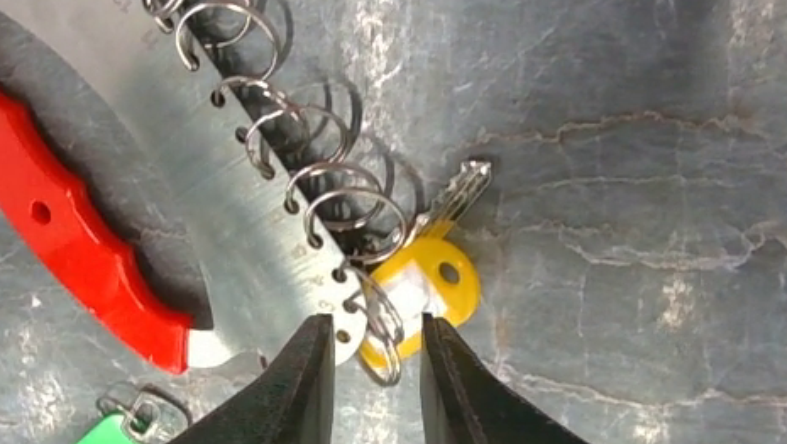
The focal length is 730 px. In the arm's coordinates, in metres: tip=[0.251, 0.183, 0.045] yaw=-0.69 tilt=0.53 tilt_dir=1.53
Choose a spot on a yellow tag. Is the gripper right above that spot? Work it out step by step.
Yellow tag: pixel (427, 278)
Going straight down, the gripper lands at: (413, 276)
Offset right in the picture ≈ 0.004 m
Offset up in the picture ≈ 0.001 m
Picture right, in the arm's axes = (cos(yaw), sin(yaw)) = (cos(-0.69), sin(-0.69)) = (0.771, -0.637)
Picture up, in the arm's axes = (-sin(yaw), cos(yaw)) = (0.637, 0.771)
Move = offset right × picture right + offset up × picture up = 0.004 × (0.771, -0.637) + 0.001 × (0.637, 0.771) = (0.004, -0.002) m
Goal = tip + move = (0.251, 0.183) + (0.004, -0.002) = (0.255, 0.181) m
Distance to move = √(0.004² + (-0.002)²) = 0.004 m
Lined up (within 0.02 m)? 0.004 < 0.02, so yes
